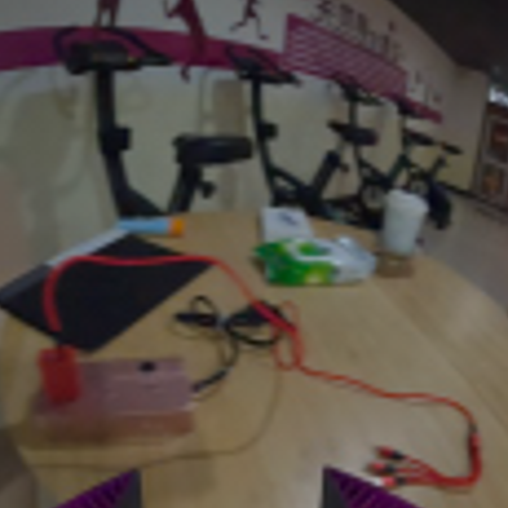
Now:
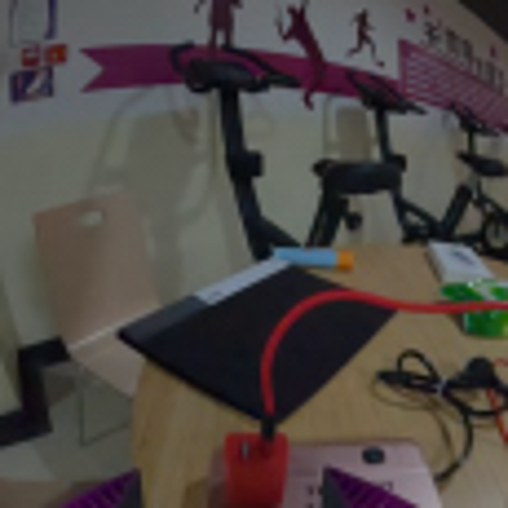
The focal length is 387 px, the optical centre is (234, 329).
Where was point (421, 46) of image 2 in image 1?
[311, 19]
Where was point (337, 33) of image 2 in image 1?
[224, 9]
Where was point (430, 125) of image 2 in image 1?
[311, 95]
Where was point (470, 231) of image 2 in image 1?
[344, 195]
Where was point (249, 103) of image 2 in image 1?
[125, 81]
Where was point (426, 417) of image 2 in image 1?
[208, 345]
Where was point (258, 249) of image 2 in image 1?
[125, 217]
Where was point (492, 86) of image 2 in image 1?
[385, 57]
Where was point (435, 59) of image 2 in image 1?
[325, 33]
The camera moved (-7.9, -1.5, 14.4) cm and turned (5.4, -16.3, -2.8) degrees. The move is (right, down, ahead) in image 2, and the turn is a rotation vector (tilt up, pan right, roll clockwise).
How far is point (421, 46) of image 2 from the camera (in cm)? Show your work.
Match in image 1: (311, 19)
Lens distortion: too large to triangulate
Estimated depth ≈ 215.3 cm
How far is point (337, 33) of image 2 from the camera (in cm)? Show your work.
Match in image 1: (224, 9)
Lens distortion: too large to triangulate
Estimated depth ≈ 180.5 cm
